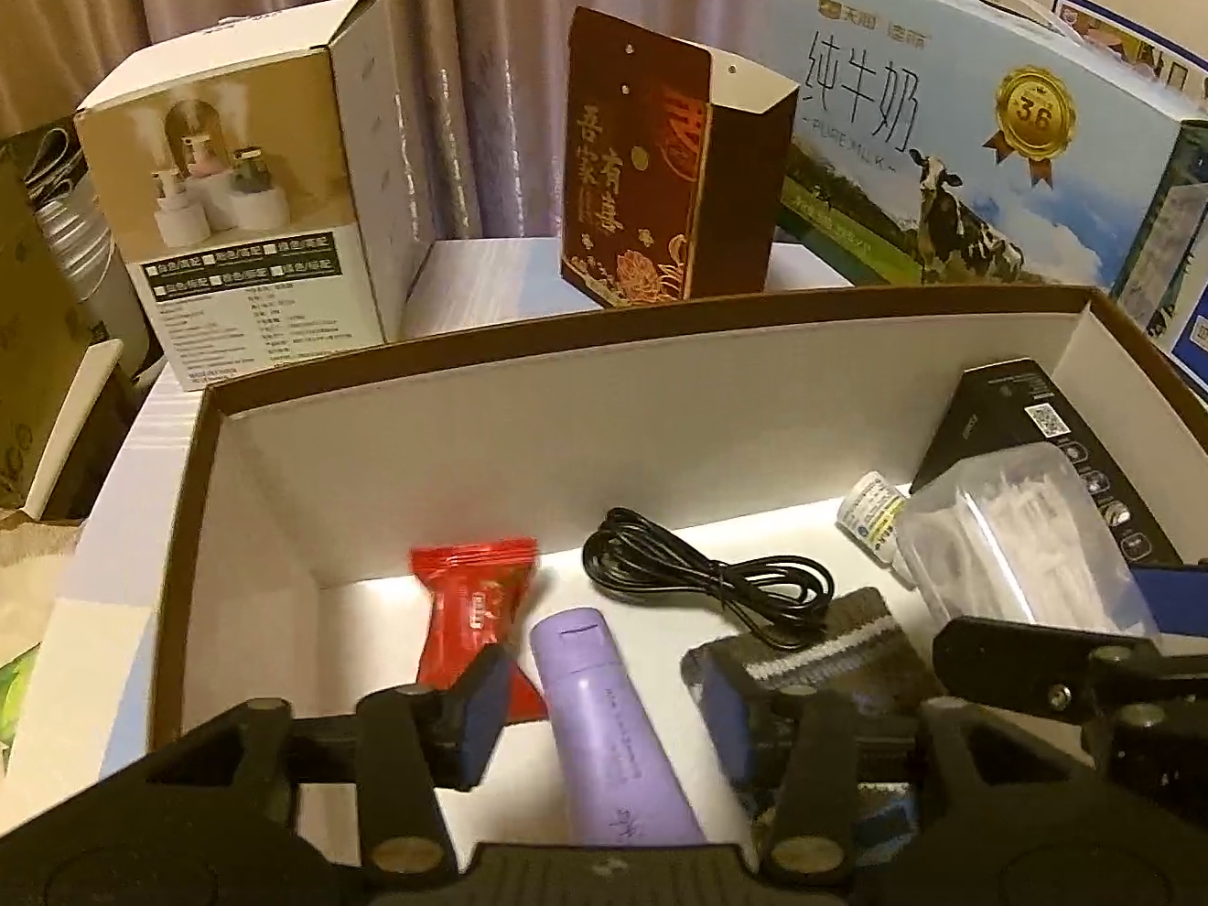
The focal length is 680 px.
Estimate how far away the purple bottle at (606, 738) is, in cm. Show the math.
True span ≈ 3.3 cm
Edges: (559, 760), (649, 719)
Span in pixels = √((649 − 559)² + (760 − 719)²) = 99 px
Depth = focal length × true span ÷ span in pixels = 680 × 3.3 ÷ 99 = 22.7 cm
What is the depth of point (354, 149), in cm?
26.6
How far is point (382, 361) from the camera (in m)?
0.190
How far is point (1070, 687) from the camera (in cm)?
10.5
